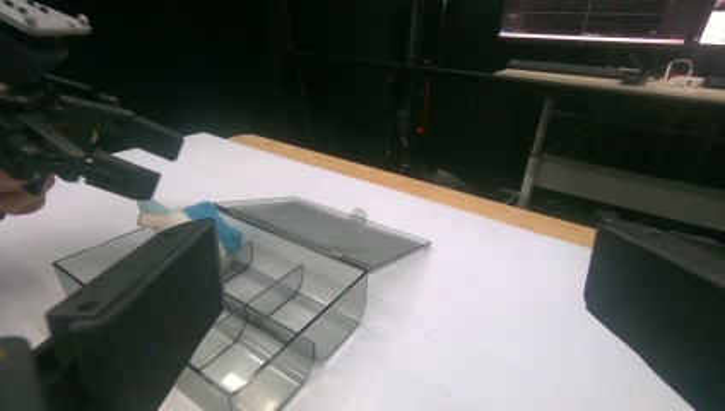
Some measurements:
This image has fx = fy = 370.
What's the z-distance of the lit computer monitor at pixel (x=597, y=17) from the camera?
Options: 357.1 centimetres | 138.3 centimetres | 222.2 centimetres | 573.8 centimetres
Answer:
138.3 centimetres
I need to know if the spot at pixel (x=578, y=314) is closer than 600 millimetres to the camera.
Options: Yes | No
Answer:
Yes
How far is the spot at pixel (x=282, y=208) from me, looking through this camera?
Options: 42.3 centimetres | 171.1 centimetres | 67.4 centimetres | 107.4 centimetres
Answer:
42.3 centimetres
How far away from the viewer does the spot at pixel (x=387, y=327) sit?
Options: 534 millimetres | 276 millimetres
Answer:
276 millimetres
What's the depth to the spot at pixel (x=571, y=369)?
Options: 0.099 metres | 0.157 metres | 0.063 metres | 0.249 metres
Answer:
0.249 metres
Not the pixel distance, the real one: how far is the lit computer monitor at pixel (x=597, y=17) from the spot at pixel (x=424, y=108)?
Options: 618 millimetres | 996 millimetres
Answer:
996 millimetres
